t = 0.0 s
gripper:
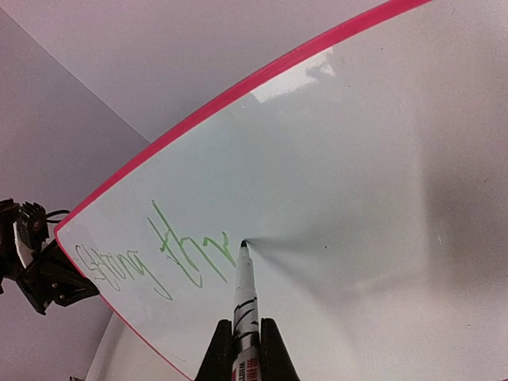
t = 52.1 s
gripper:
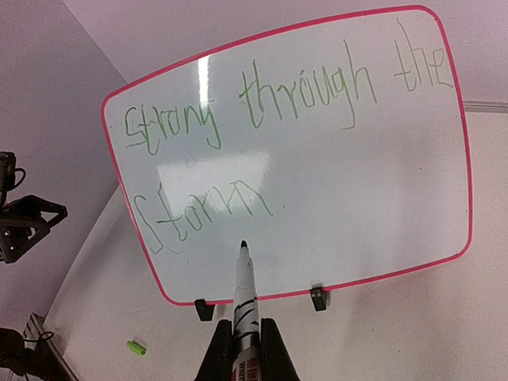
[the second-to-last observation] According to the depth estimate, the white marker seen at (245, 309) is 10 cm from the camera.
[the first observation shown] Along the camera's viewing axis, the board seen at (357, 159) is 11 cm out.
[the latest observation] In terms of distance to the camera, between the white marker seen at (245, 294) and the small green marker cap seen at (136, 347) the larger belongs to the small green marker cap.
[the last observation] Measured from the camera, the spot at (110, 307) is 48 cm away.
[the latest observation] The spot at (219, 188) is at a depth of 30 cm.
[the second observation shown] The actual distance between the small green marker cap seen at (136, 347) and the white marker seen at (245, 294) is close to 41 cm.
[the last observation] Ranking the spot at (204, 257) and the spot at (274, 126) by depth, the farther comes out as the spot at (204, 257).
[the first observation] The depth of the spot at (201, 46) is 47 cm.
